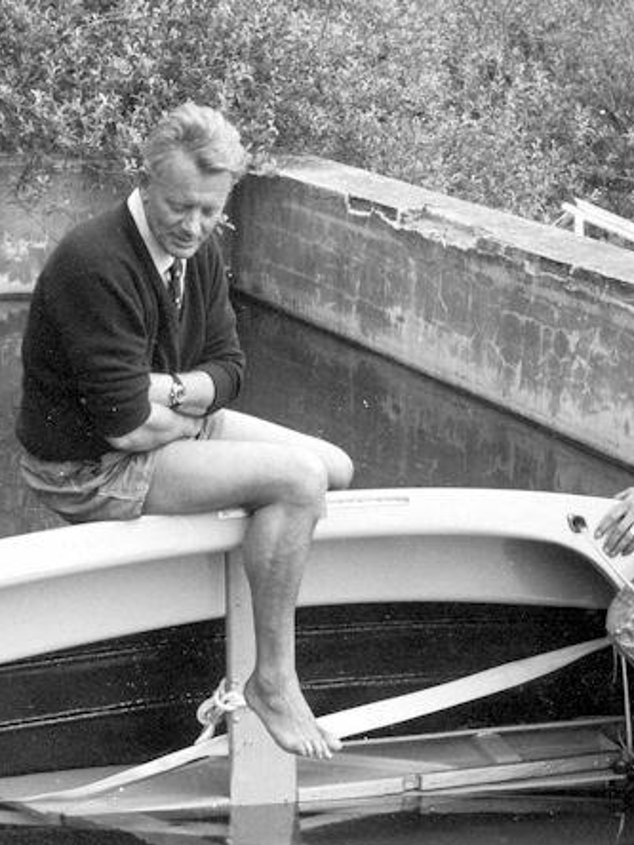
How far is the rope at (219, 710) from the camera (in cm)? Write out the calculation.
Edge pixels: (241, 691), (194, 742)
Physical size ≈ 16.7 cm
Apparent size = √((241 - 194)² + (742 - 691)²) = 69 px
Focal length ≈ 1960 px
Distance = focal length × physical size / apparent size = 1960 × 16.7 / 69 = 474.4 cm
